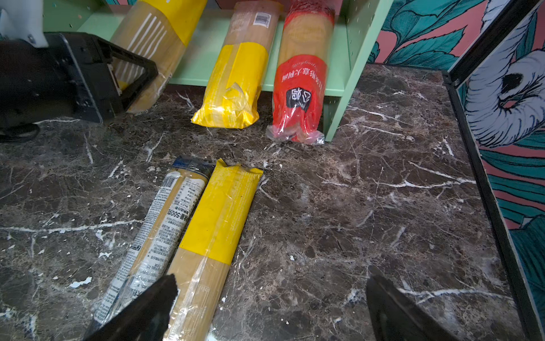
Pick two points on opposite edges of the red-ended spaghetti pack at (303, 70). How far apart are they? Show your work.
Actual size ≈ 6.6 cm
Edge pixels: (277, 68), (326, 72)
Apparent size = √((326 - 277)² + (72 - 68)²) = 49 px
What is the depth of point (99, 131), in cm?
41.9
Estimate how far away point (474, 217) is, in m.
0.324
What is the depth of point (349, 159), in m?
0.377
